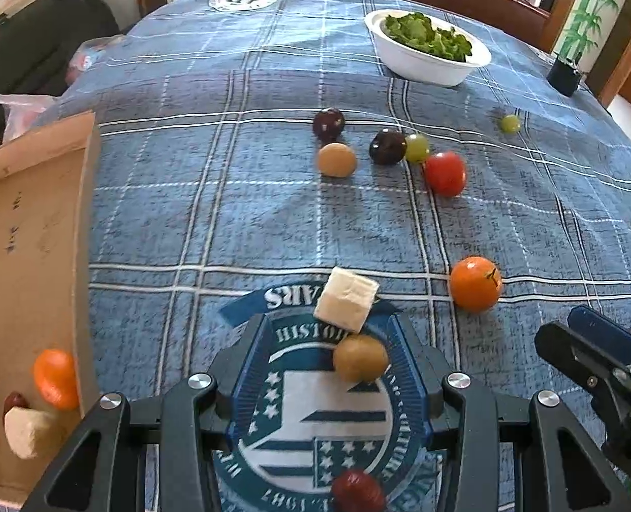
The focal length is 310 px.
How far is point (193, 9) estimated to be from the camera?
0.385m

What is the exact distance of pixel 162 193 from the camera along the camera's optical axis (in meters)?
0.213

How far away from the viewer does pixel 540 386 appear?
0.154 m

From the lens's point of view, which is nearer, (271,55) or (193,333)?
(193,333)

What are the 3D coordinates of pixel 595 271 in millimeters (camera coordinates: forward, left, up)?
(199, -252, -19)

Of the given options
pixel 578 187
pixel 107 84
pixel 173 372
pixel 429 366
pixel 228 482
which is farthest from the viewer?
pixel 107 84

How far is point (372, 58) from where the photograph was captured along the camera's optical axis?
322 mm

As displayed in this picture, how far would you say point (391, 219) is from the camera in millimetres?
212

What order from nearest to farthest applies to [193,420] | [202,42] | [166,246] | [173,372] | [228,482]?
1. [193,420]
2. [228,482]
3. [173,372]
4. [166,246]
5. [202,42]

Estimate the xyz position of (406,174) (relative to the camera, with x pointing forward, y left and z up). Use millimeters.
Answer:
(231, -71, 63)

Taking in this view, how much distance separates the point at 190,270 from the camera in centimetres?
18.5

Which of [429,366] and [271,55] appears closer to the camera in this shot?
[429,366]

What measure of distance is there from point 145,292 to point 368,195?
0.544 ft

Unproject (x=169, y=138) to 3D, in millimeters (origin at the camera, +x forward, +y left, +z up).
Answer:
(241, 130, 102)

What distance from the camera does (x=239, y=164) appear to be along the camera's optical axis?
22.9cm

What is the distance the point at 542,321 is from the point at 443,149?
166 mm

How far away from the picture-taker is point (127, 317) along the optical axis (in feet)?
0.553

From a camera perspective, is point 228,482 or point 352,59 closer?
point 228,482

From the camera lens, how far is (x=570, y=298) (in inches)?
7.30

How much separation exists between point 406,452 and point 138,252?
0.206m

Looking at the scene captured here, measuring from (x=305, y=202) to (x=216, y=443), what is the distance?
0.563ft

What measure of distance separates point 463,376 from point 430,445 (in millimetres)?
22

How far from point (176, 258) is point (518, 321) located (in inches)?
9.11
